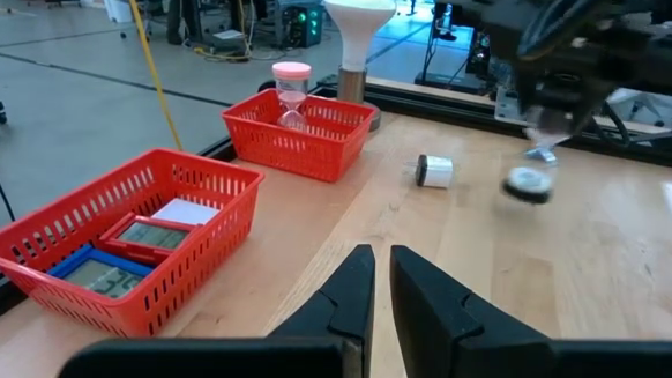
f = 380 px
### Give the depth of the surface at [263, 316] relative to the camera.
10in

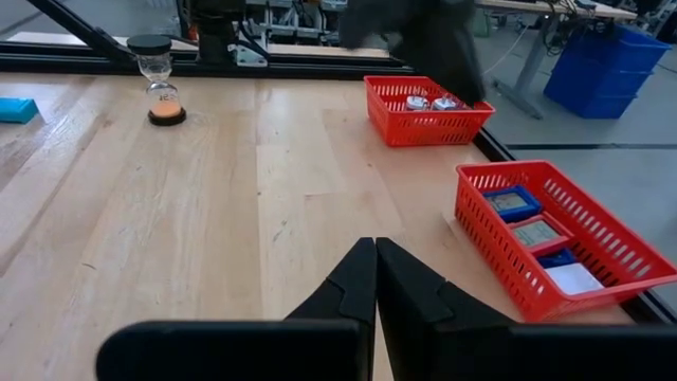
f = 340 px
### Give the depth of the surface at [638, 241] relative to the camera.
11in

